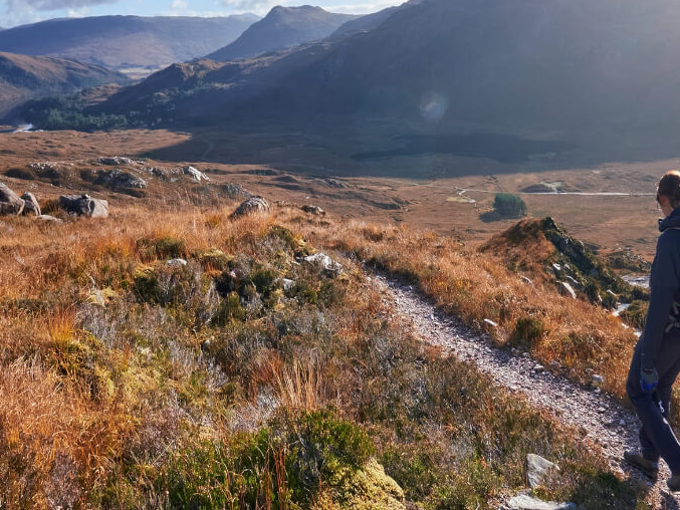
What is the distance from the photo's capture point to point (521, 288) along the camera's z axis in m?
13.8

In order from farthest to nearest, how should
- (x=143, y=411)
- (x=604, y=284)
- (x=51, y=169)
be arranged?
(x=51, y=169) > (x=604, y=284) > (x=143, y=411)

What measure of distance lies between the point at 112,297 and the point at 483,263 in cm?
1249

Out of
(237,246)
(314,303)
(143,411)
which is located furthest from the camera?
(237,246)

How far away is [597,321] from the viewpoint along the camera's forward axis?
39.2 ft

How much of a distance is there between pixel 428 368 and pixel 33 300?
4610 mm

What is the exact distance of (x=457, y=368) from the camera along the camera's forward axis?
687cm

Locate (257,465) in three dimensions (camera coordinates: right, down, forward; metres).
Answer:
(-0.46, 1.17, 2.83)

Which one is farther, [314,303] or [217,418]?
[314,303]

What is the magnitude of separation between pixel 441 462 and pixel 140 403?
2415mm

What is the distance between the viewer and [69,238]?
36.7 feet

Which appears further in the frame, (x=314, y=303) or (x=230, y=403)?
(x=314, y=303)

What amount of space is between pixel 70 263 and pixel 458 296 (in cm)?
718

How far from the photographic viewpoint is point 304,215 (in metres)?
22.4

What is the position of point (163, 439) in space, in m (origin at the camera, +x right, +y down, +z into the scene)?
(-1.12, 1.17, 3.19)

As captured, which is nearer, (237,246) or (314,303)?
(314,303)

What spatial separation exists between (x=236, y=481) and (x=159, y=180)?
2191 inches

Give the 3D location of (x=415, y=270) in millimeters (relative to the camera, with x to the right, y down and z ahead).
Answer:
(1732, 432, 12998)

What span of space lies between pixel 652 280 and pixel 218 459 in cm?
387

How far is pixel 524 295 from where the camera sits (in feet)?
40.6

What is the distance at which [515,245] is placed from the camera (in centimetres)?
2402

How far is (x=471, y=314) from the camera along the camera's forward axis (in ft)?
33.2

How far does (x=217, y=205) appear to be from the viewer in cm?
3096
